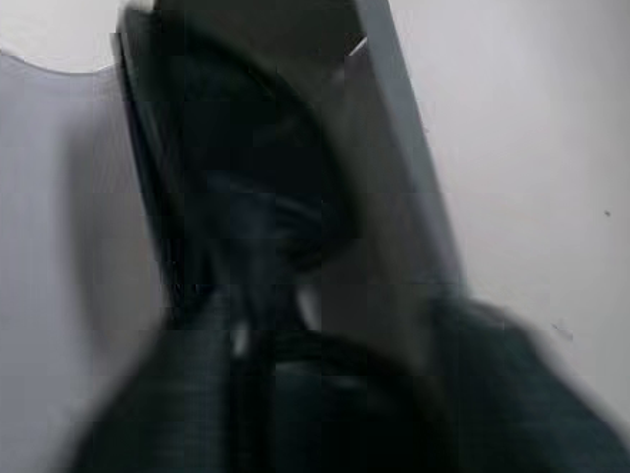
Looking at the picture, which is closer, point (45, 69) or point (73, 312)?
point (73, 312)

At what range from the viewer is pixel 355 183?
12.2cm

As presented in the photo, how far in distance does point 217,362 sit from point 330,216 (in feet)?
0.153

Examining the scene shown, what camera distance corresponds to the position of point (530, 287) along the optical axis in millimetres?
134

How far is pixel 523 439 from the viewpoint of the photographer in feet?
0.215

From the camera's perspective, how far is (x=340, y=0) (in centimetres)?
14.8

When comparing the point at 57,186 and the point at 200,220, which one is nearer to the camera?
the point at 200,220

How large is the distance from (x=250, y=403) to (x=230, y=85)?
0.064 metres

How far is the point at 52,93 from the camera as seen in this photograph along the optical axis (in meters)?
0.135

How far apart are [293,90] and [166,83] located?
0.097 ft

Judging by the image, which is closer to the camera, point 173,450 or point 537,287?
point 173,450

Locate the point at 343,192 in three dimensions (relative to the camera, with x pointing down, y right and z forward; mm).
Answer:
(-9, 6, 116)

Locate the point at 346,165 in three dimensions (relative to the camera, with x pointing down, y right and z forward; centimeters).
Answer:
(-1.5, 0.7, 12.3)

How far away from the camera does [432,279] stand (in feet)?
0.395

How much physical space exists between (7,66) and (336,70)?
0.080 m

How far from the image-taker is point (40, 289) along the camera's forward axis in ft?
0.362

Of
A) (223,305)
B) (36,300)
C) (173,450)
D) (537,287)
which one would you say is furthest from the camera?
(537,287)

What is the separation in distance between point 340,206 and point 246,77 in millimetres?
32

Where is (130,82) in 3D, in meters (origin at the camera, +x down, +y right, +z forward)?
(-0.029, -0.034, 0.105)

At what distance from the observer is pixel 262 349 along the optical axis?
3.30 inches

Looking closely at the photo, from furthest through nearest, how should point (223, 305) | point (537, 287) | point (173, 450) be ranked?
point (537, 287)
point (223, 305)
point (173, 450)

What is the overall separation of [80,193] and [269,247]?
0.169 feet

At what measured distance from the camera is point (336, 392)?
0.085 m
